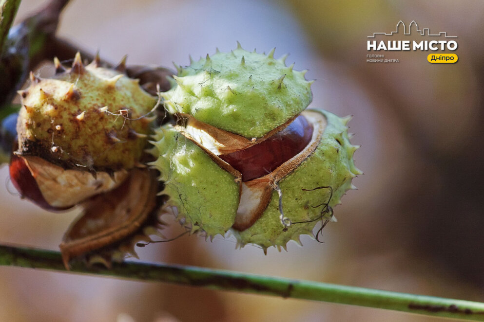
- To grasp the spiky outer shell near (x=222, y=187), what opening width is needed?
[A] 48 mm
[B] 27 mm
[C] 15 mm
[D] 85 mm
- A
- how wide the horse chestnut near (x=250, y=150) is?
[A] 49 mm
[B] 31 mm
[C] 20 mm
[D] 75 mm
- A
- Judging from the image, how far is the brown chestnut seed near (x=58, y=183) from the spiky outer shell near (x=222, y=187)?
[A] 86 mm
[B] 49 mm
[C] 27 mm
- B
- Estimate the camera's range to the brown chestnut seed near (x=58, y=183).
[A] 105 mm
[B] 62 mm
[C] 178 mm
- C
